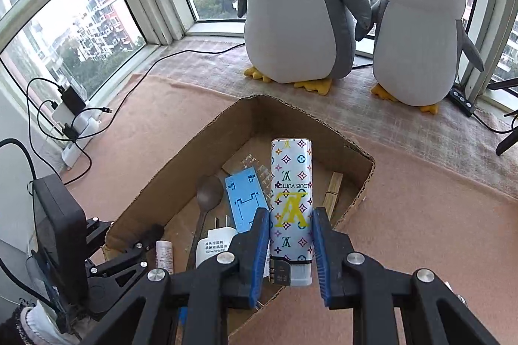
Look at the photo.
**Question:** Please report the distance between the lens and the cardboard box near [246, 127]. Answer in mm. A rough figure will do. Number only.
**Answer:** 285

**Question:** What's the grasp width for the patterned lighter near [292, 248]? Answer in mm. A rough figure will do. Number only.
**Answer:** 22

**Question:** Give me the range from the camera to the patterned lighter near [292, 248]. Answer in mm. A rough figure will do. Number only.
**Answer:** 113

